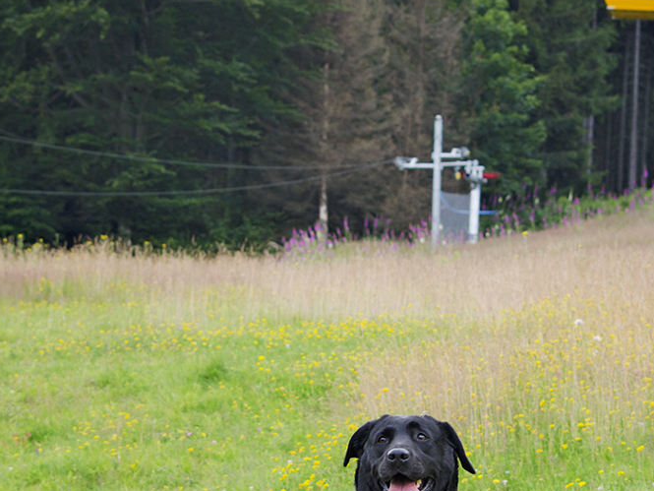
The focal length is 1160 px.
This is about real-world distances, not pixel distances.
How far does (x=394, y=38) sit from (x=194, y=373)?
1447 inches

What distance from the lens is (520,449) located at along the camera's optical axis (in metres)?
10.9

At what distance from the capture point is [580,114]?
56825mm

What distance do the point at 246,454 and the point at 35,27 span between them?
3339cm

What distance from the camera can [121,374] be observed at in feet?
48.5

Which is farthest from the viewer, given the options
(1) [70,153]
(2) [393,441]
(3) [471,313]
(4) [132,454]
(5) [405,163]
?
(1) [70,153]

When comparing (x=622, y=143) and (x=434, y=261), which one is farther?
(x=622, y=143)

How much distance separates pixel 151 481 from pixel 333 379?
11.0ft

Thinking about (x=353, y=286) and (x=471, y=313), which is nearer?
(x=471, y=313)

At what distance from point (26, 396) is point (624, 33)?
181ft

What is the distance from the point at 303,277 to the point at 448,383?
8.56 metres

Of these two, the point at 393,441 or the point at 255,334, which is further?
the point at 255,334

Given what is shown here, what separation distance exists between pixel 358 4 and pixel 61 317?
31698 millimetres

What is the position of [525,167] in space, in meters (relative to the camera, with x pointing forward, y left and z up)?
(54.97, -9.47, 3.70)

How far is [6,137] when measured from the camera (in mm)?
43595

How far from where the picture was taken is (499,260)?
21.3 meters

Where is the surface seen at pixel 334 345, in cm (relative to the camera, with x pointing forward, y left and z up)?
(1582, -11, -137)

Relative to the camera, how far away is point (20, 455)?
12110mm

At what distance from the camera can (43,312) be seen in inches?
754

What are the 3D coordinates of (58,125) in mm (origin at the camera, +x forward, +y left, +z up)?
(43230, 9714, 4326)

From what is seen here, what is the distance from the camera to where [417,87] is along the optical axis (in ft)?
160

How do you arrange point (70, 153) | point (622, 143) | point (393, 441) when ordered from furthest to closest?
point (622, 143), point (70, 153), point (393, 441)

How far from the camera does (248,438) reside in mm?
12362
